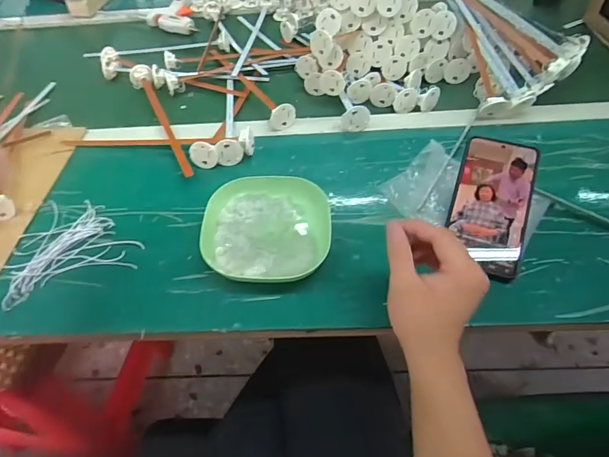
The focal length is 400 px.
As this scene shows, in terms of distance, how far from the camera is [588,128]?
2.001 ft

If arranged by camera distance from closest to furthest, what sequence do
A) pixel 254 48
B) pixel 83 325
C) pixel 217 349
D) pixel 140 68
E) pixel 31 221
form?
1. pixel 83 325
2. pixel 31 221
3. pixel 140 68
4. pixel 254 48
5. pixel 217 349

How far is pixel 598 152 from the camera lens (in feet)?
1.808

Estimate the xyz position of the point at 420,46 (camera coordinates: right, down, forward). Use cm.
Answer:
(18.3, -28.9, 66.3)

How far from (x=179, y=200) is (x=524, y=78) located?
0.546 metres

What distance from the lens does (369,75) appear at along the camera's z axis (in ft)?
2.189

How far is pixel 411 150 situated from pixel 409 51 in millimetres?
206

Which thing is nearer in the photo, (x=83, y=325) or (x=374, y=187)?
(x=83, y=325)

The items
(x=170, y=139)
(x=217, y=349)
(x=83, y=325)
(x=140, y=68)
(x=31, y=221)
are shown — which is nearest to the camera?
(x=83, y=325)

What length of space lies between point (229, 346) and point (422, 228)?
3.013ft

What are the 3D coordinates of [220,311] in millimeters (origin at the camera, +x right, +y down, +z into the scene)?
(-88, 87, 415)

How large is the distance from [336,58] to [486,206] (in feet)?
1.073

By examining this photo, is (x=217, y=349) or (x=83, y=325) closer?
(x=83, y=325)

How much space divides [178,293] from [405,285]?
236 mm

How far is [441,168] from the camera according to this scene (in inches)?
20.63

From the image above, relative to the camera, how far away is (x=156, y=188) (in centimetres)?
51.8

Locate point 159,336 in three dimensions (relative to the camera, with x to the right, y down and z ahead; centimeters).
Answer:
(-14.8, 11.0, 40.1)

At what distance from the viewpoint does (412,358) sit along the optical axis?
0.347 meters

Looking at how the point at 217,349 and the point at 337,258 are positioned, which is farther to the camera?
the point at 217,349

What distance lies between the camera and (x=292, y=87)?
2.256ft

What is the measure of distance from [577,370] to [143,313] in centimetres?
125.0

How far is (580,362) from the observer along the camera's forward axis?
119.1cm

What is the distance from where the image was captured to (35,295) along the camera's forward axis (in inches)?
16.63
